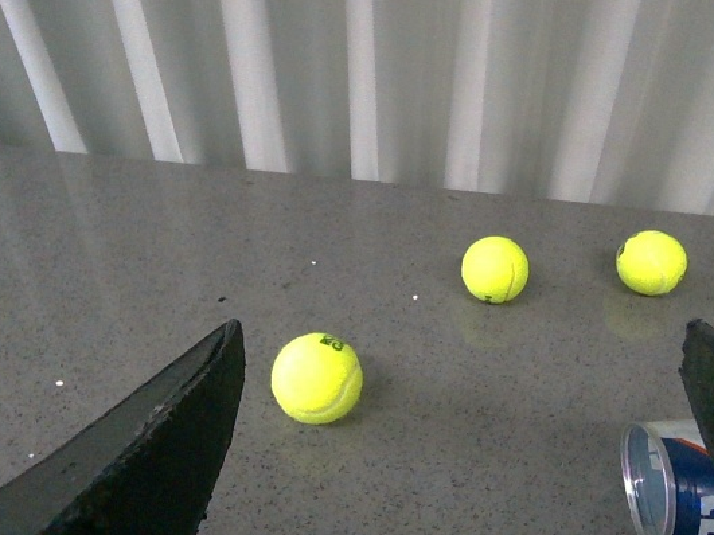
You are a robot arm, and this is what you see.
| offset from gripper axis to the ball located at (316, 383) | left 7.4 cm, down 21.2 cm |
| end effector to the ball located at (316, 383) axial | 19.6 cm |
